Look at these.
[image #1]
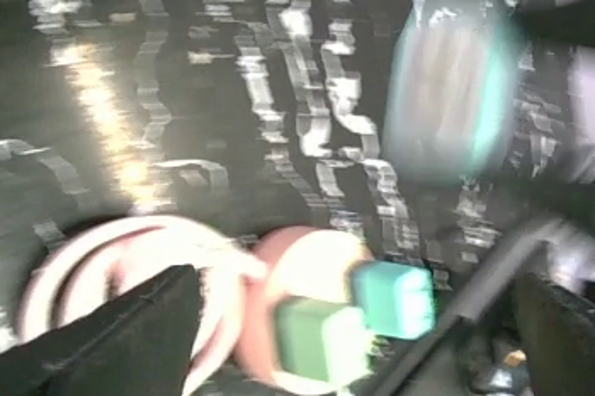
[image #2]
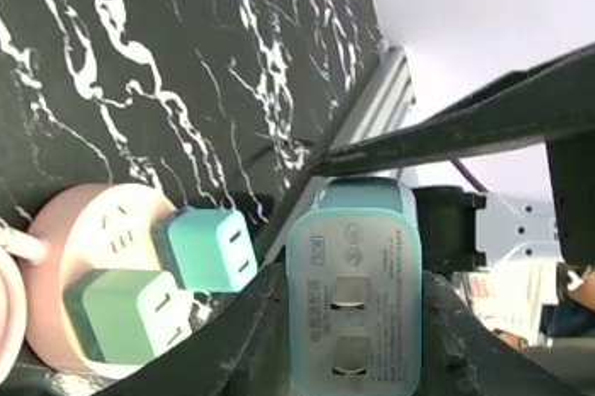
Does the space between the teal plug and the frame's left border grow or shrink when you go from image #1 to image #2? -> shrink
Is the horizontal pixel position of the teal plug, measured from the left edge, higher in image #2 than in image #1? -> no
